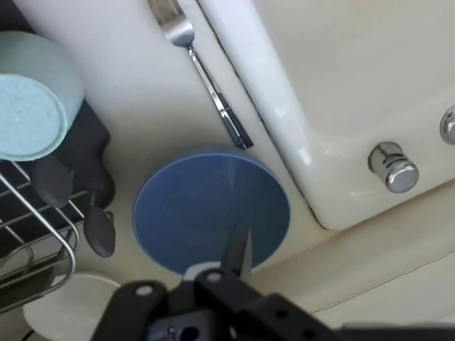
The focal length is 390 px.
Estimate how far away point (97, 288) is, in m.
0.508
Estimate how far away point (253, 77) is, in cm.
39.7
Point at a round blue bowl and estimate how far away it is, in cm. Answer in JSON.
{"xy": [215, 191], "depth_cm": 46.5}
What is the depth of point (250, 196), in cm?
46.5
